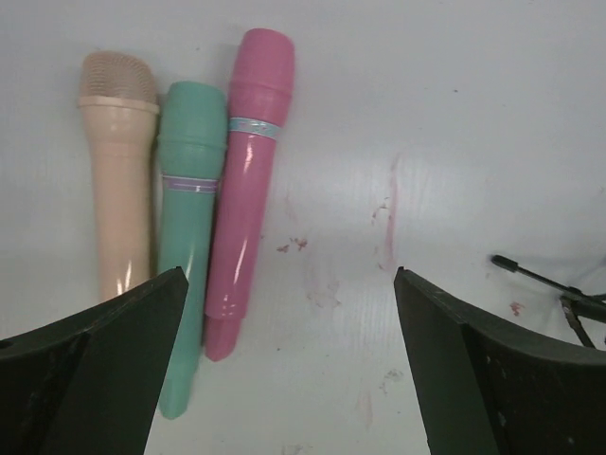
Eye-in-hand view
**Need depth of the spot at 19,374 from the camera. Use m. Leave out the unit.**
0.062

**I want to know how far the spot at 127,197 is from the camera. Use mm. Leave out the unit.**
236

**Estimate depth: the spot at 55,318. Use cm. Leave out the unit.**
26.1

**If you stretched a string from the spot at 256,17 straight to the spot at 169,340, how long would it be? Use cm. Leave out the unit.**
24.8

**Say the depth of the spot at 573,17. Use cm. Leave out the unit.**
34.9

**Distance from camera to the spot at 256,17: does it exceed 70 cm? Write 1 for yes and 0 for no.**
0

